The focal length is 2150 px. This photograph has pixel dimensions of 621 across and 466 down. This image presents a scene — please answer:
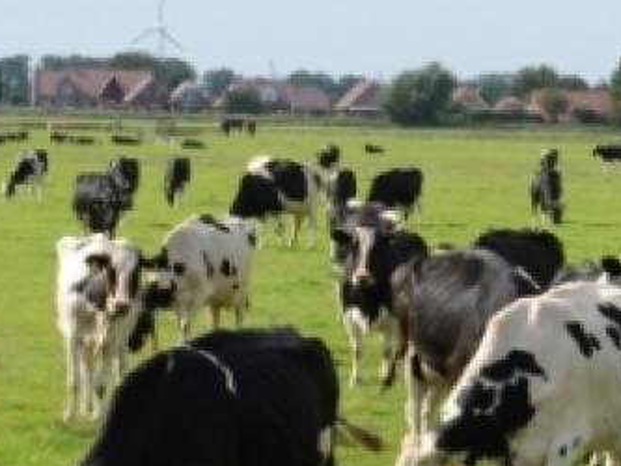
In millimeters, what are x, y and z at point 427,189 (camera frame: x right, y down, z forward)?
(3309, -1234, 60568)

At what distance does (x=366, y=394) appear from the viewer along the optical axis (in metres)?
21.6

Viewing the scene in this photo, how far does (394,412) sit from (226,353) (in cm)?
928

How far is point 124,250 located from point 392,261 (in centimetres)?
305

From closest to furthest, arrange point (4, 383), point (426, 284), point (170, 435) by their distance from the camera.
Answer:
1. point (170, 435)
2. point (426, 284)
3. point (4, 383)

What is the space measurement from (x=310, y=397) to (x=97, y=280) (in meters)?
8.48

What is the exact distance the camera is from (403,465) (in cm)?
1323

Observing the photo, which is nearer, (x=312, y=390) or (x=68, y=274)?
(x=312, y=390)

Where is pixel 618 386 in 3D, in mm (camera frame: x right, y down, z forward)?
(2048, 1024, 14291)

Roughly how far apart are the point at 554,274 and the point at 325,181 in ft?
79.5

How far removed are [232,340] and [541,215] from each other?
122 feet

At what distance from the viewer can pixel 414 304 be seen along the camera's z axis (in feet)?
59.7

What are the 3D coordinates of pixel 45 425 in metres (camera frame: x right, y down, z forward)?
(-2.34, 1.71, 19.12)

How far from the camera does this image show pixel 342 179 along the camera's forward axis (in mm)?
44900

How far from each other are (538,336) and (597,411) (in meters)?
0.65

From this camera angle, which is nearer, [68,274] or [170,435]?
[170,435]

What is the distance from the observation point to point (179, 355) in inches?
435

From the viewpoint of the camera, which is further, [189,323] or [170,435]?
[189,323]

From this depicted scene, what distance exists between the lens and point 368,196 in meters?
48.1

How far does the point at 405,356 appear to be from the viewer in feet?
65.3

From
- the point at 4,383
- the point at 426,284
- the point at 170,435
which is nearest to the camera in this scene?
the point at 170,435

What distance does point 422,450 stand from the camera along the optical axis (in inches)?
516

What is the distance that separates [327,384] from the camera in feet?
39.2
